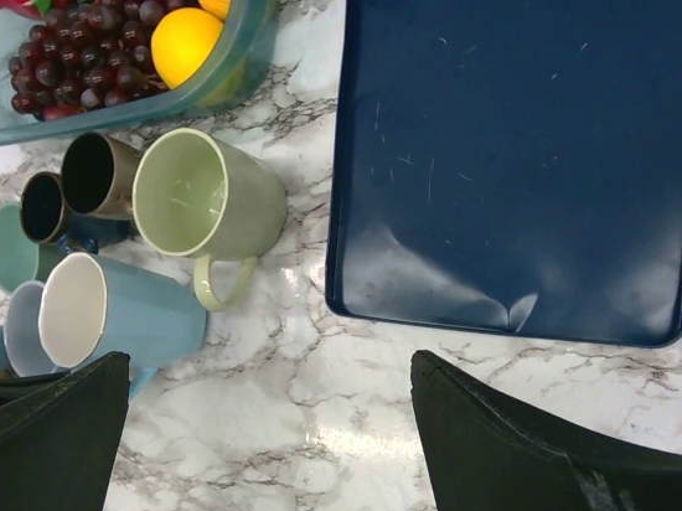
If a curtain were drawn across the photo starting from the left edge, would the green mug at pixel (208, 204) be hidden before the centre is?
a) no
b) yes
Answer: b
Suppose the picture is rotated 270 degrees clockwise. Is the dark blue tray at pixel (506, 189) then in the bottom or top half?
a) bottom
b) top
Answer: b
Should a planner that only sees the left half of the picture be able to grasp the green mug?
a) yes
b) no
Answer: a
